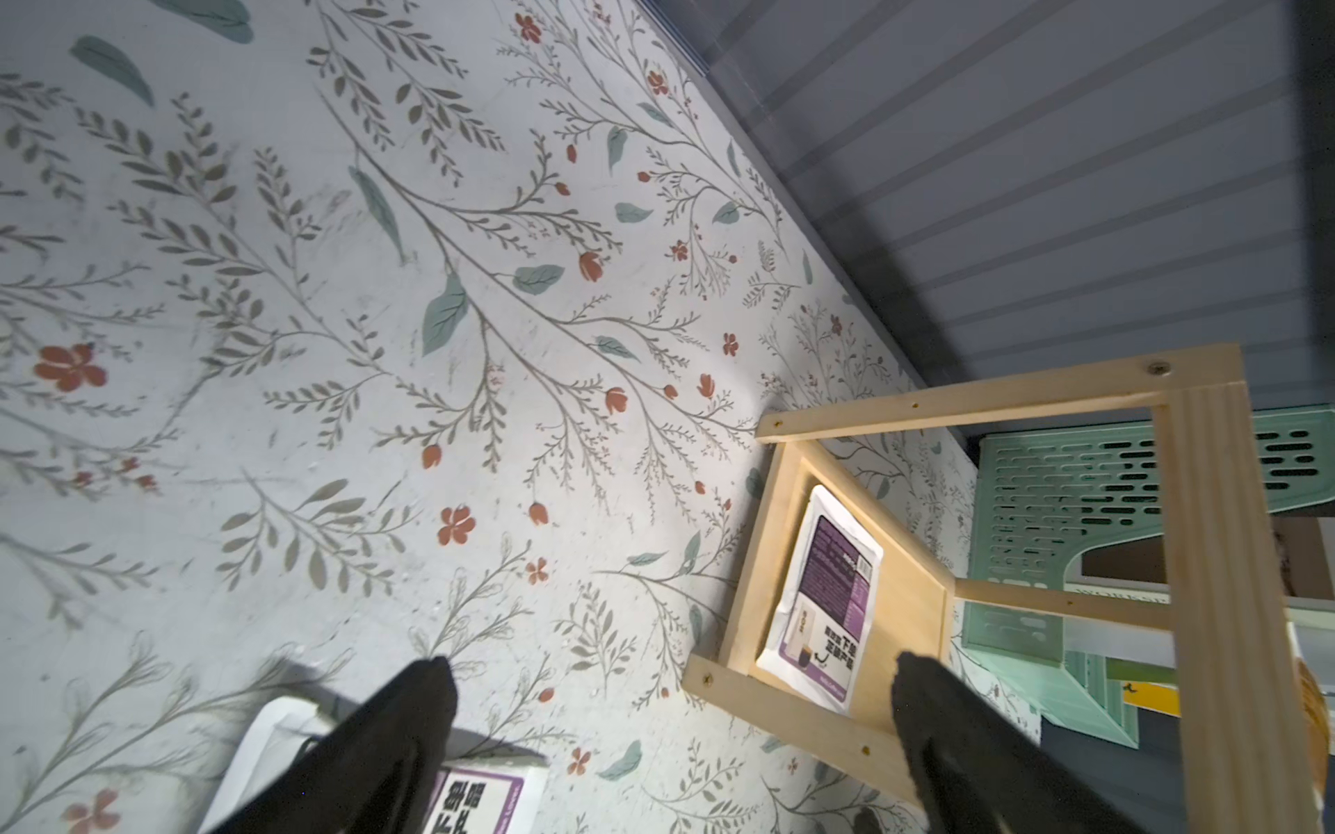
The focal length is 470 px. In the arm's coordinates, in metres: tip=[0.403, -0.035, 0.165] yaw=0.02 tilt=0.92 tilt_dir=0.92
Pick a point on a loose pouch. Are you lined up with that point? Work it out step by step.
Loose pouch: at (477, 794)
Going straight down, the gripper lands at: (459, 595)
Gap right in the image ≈ 0.012 m
Gap up in the image ≈ -0.074 m
Image right, in the arm's axes = (cos(yaw), sin(yaw)) = (cos(0.02), sin(0.02)) = (1.000, 0.020)
Image up, in the arm's axes = (-sin(yaw), cos(yaw)) = (-0.020, 1.000)
Move = gap right × image right + gap up × image up = 0.012 × (1.000, 0.020) + (-0.074) × (-0.020, 1.000) = (0.013, -0.074) m
Goal = tip + move = (0.403, -0.035) + (0.013, -0.074) = (0.416, -0.109) m
Length of the move = √(0.013² + (-0.074)²) = 0.075 m
Lined up (within 0.02 m)? 0.075 ≥ 0.02, so no
